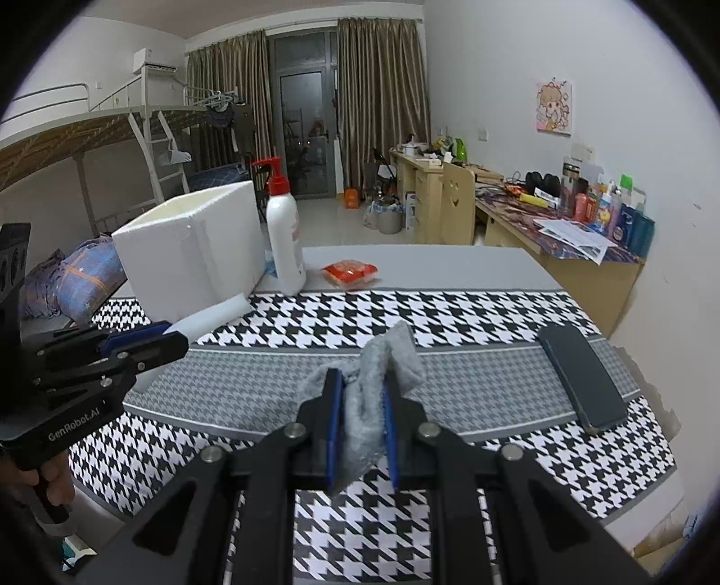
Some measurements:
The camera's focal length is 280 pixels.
Estimate the distance from the camera to pixel (x=234, y=87). Use a full sentence.
=> The range from the camera to pixel (x=234, y=87) is 250.9 centimeters.
I want to know how far pixel (x=326, y=221) is from the camera. Use a full sentence.
=> Seen from the camera, pixel (x=326, y=221) lies at a depth of 289.6 centimeters.
Is pixel (x=496, y=372) more distant from the camera than 40 centimeters?
=> No.
Please give distance of pixel (x=158, y=335) from pixel (x=496, y=372). Use a full sentence.
=> distance from pixel (x=158, y=335) to pixel (x=496, y=372) is roughly 31.2 centimeters
which is nearer, pixel (x=319, y=376) or pixel (x=364, y=332)
Use a full sentence.
=> Between pixel (x=319, y=376) and pixel (x=364, y=332), the one more in the foreground is pixel (x=319, y=376).
how far pixel (x=234, y=87) from pixel (x=326, y=221)
Use a full sentence.
=> Pixel (x=234, y=87) and pixel (x=326, y=221) are 241.1 centimeters apart.
Pixel (x=364, y=332) from pixel (x=319, y=376), distance? Use a full sentence.
=> Going straight from pixel (x=364, y=332) to pixel (x=319, y=376) covers 20.6 centimeters.
